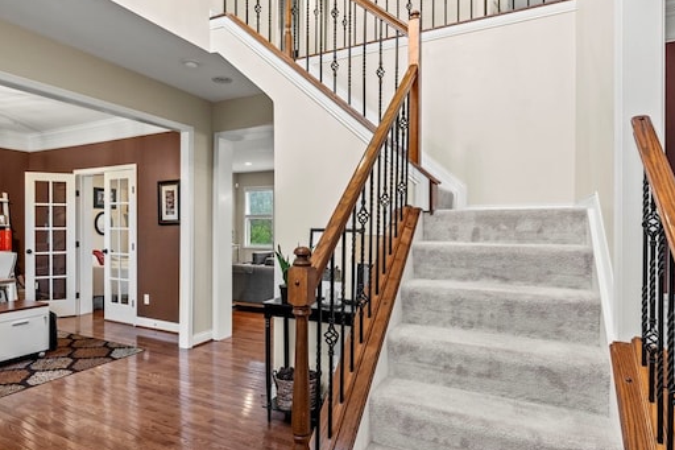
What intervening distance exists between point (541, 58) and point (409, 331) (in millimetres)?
2352

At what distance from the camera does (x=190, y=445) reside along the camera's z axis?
8.23 ft

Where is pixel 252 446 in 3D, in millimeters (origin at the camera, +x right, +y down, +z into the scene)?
(-519, 1342, 2521)

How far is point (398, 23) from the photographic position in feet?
9.59

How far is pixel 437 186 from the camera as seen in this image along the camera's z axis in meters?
2.90

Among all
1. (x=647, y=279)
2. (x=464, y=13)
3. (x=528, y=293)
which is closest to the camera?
(x=647, y=279)

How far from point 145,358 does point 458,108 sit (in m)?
3.80

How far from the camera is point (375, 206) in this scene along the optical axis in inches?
111

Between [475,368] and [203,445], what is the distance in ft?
5.60

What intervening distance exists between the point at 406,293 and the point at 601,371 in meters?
0.88

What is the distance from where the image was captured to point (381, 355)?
76.4 inches

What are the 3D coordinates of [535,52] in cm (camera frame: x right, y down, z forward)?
(146, -128, 317)

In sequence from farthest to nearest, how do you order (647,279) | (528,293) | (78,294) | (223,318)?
(78,294)
(223,318)
(528,293)
(647,279)

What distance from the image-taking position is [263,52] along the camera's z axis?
10.7 ft

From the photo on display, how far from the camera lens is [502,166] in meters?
3.34

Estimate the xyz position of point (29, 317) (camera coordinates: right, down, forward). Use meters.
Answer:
(-3.09, 0.92, 4.03)

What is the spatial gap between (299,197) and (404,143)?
0.96 metres

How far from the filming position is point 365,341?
6.32ft

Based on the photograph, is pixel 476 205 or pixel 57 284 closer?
pixel 476 205

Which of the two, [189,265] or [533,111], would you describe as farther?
[189,265]

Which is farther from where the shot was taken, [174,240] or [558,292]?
[174,240]

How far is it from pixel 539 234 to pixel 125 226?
5.22 m

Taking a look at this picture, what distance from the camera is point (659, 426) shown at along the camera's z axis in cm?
131
